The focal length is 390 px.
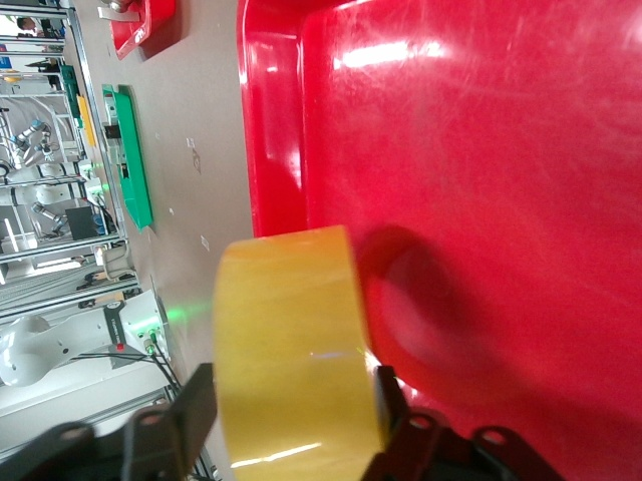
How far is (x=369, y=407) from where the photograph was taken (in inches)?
4.84

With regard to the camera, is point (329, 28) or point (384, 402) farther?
point (329, 28)

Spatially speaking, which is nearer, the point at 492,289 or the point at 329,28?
the point at 492,289

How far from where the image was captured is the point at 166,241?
804 millimetres

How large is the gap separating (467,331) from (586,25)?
4.30 inches

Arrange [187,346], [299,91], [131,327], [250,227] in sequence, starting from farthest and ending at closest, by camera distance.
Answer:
[131,327] > [187,346] > [250,227] > [299,91]

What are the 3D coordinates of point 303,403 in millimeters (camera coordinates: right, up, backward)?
(-6, -51, -123)

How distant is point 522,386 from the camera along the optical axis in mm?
141

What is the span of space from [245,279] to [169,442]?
0.06 metres

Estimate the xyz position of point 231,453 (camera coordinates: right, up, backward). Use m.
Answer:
(-0.030, -0.068, -0.123)

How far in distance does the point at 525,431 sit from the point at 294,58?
0.21m

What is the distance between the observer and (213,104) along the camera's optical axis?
1.218 feet

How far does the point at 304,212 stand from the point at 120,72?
0.81m

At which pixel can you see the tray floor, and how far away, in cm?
(482,200), 13.9 cm

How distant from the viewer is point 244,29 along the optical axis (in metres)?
0.20

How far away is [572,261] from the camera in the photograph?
11.6 cm

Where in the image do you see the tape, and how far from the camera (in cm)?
(291, 331), 13.0 cm

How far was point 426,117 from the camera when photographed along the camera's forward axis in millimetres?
152

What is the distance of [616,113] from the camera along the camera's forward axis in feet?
0.32
